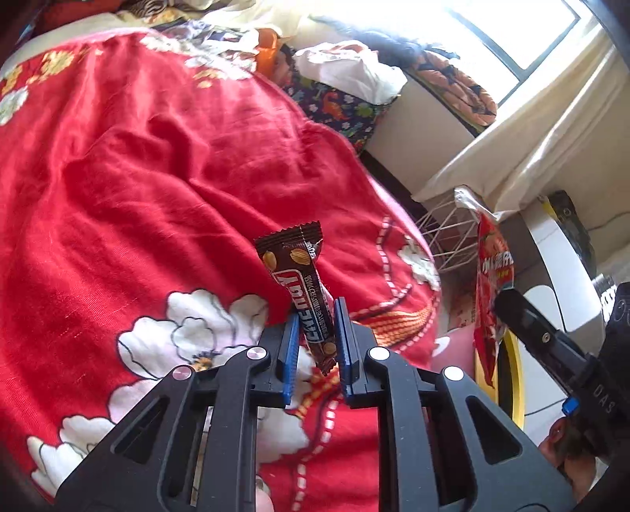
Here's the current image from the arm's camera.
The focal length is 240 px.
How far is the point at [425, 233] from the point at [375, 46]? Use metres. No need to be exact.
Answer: 1.08
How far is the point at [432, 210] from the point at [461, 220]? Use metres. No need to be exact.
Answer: 0.18
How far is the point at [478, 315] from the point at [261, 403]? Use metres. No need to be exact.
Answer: 0.13
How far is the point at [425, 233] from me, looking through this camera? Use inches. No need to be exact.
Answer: 49
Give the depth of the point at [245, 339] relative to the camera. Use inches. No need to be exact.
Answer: 5
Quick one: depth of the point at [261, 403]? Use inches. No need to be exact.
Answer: 3
